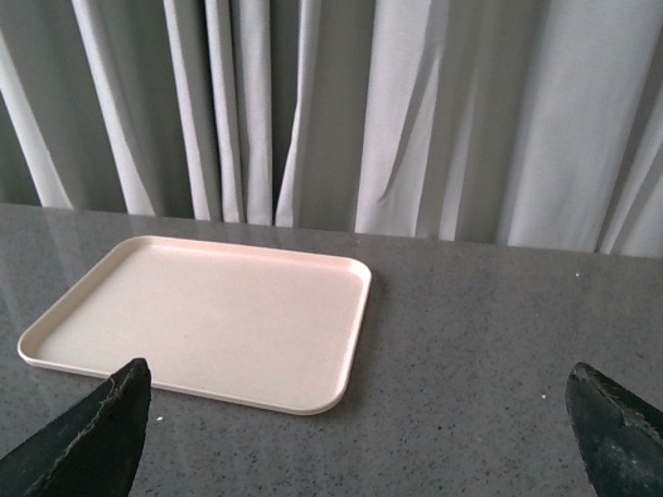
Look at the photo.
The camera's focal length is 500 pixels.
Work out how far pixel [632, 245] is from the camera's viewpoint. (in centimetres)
approx. 58.6 cm

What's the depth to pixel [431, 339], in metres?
approx. 0.469 m

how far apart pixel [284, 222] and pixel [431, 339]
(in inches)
approx. 10.6 in

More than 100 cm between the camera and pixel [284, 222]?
no

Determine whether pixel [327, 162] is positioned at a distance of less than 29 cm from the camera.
no

